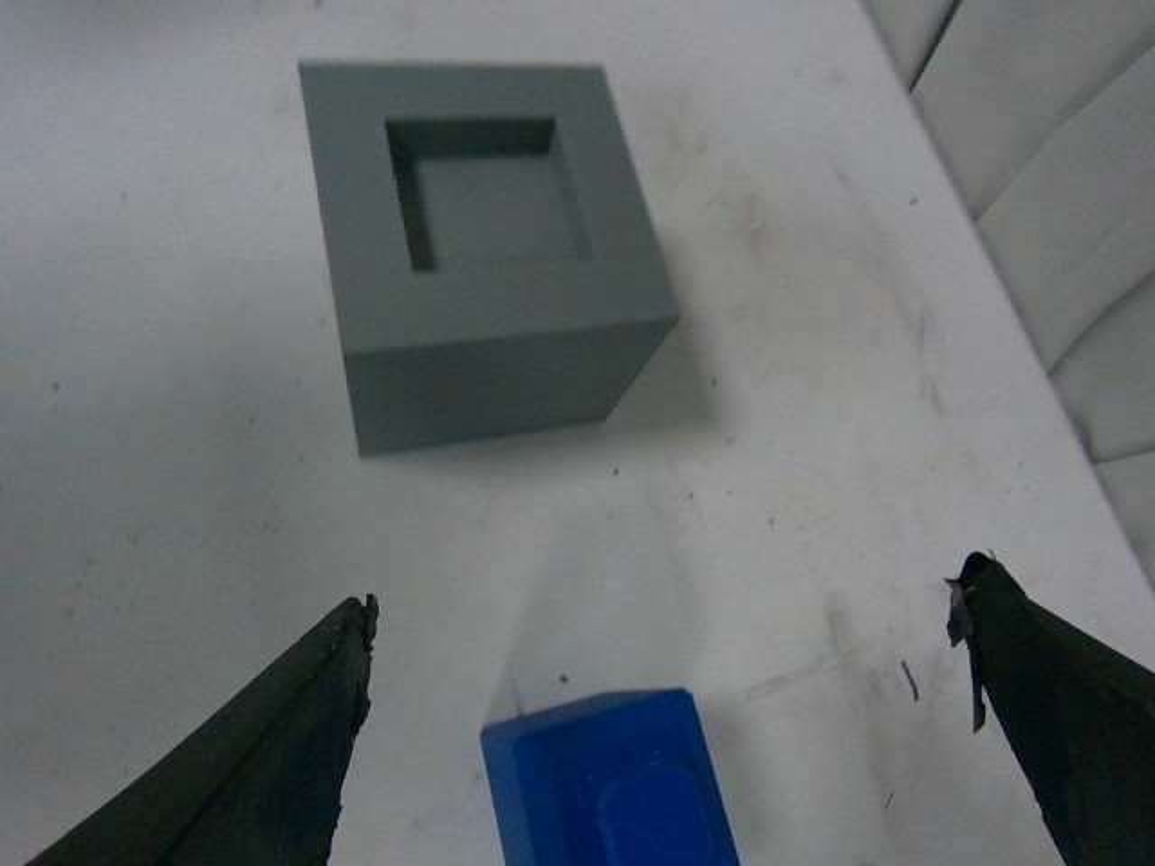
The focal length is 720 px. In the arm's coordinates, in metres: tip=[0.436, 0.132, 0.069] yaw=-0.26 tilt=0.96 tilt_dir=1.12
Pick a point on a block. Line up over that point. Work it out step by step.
Block: at (612, 785)
Where the gripper would land: (476, 683)
Offset right in the image ≈ 0.017 m
Offset up in the image ≈ -0.026 m
Image right, in the arm's axes = (cos(yaw), sin(yaw)) = (cos(-0.26), sin(-0.26)) = (0.966, -0.257)
Image up, in the arm's axes = (-sin(yaw), cos(yaw)) = (0.257, 0.966)
Move = offset right × image right + offset up × image up = 0.017 × (0.966, -0.257) + (-0.026) × (0.257, 0.966) = (0.010, -0.029) m
Goal = tip + move = (0.436, 0.132) + (0.010, -0.029) = (0.446, 0.103) m
Length of the move = √(0.010² + (-0.029)²) = 0.031 m
Lined up already (within 0.02 m)? 0.031 ≥ 0.02, so no
